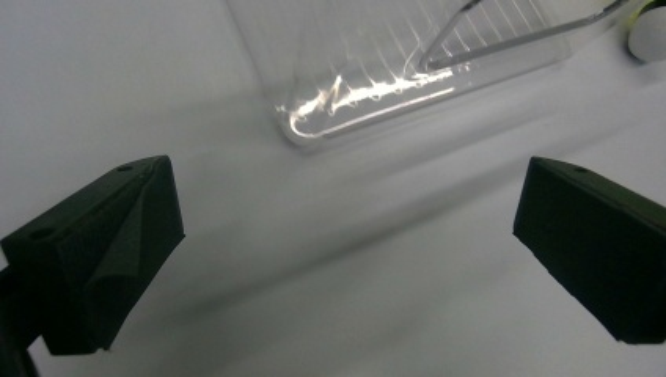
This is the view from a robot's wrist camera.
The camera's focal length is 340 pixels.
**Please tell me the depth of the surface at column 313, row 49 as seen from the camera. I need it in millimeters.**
137

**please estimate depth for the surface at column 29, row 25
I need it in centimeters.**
11

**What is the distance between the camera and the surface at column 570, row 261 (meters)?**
0.08

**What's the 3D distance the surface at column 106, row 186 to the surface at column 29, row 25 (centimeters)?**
9

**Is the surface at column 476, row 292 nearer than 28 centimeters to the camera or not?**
Yes

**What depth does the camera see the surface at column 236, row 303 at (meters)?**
0.11

